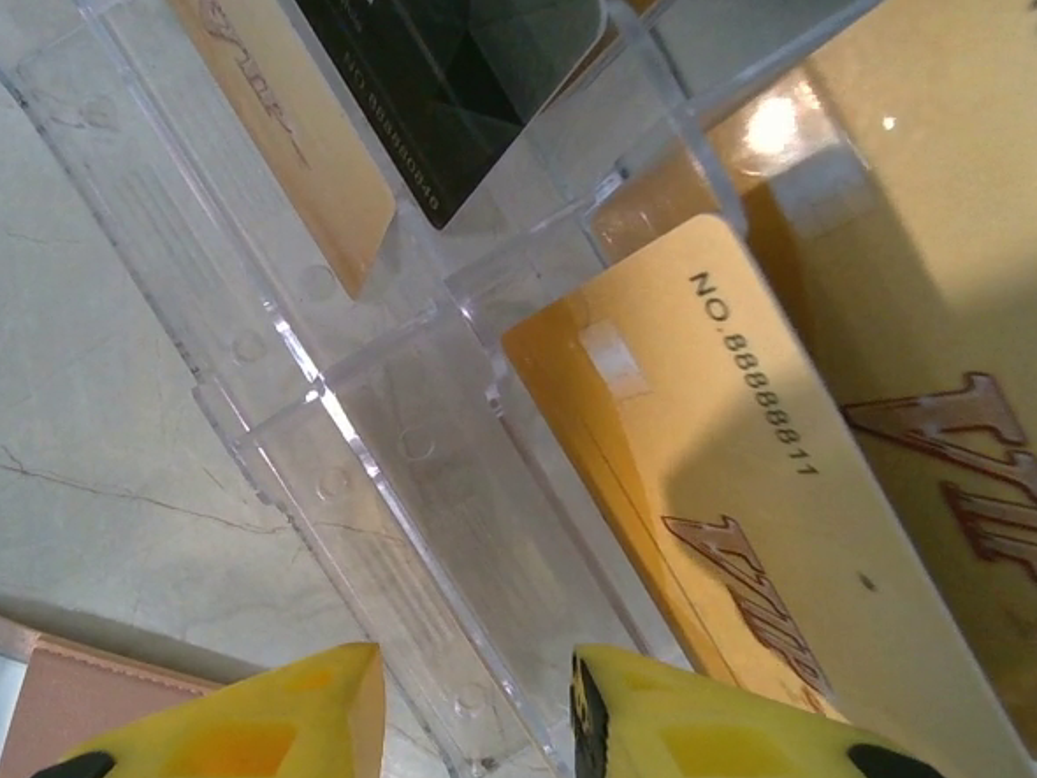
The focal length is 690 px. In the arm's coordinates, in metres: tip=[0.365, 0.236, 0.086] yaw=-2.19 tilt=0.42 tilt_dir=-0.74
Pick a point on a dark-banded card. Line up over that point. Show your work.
Dark-banded card: at (440, 76)
Spot straight below the gripper: (459, 555)
Error right in the image ≈ -0.004 m
Error up in the image ≈ 0.077 m
Image right, in the arm's axes = (cos(yaw), sin(yaw)) = (cos(-2.19), sin(-2.19)) = (-0.580, -0.814)
Image up, in the arm's axes = (-sin(yaw), cos(yaw)) = (0.814, -0.580)
Move = error right * image right + error up * image up = -0.004 * (-0.580, -0.814) + 0.077 * (0.814, -0.580) = (0.065, -0.041) m
Target = tip + move = (0.365, 0.236) + (0.065, -0.041) = (0.430, 0.195) m
Length of the move = sqrt(0.065^2 + (-0.041)^2) = 0.077 m
Lined up already (within 0.02 m)? 0.077 >= 0.02, so no
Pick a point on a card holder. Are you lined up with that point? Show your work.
Card holder: at (74, 708)
Spot straight below the gripper: (459, 555)
Error right in the image ≈ -0.094 m
Error up in the image ≈ -0.036 m
Image right, in the arm's axes = (cos(yaw), sin(yaw)) = (cos(-2.19), sin(-2.19)) = (-0.580, -0.814)
Image up, in the arm's axes = (-sin(yaw), cos(yaw)) = (0.814, -0.580)
Move = error right * image right + error up * image up = -0.094 * (-0.580, -0.814) + (-0.036) * (0.814, -0.580) = (0.025, 0.097) m
Target = tip + move = (0.365, 0.236) + (0.025, 0.097) = (0.390, 0.333) m
Length of the move = sqrt(0.025^2 + 0.097^2) = 0.100 m
Lined up (within 0.02 m)? 0.100 >= 0.02, so no
